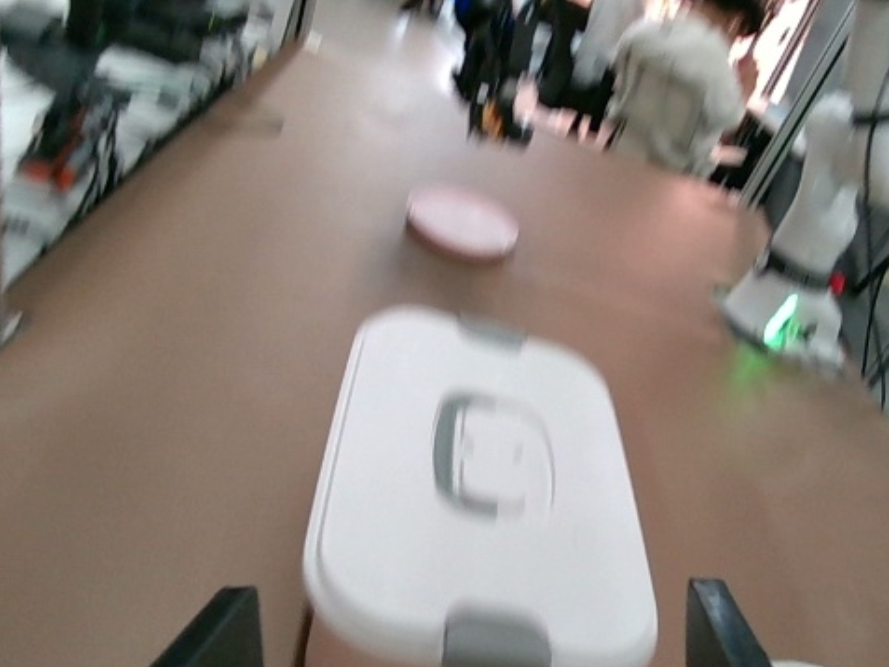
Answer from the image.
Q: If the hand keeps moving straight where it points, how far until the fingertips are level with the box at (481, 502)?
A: 338 mm
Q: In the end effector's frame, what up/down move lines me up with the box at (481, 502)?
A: 93 mm down
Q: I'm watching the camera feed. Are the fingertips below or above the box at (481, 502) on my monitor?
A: below
